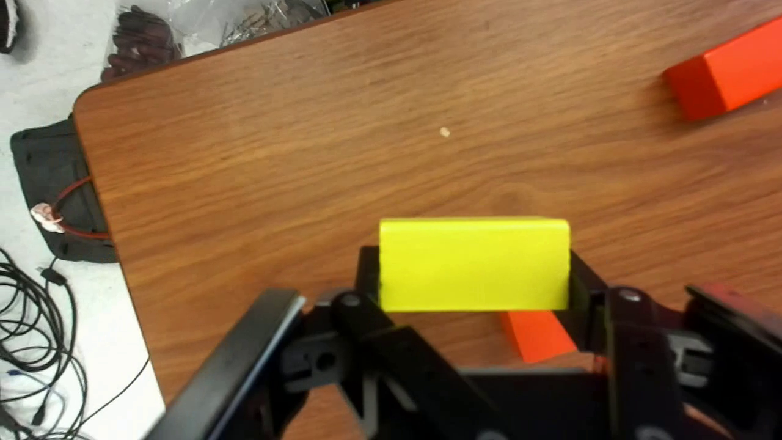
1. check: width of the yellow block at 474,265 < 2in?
yes
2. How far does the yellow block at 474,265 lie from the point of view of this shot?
5.6in
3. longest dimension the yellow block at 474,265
2.4in
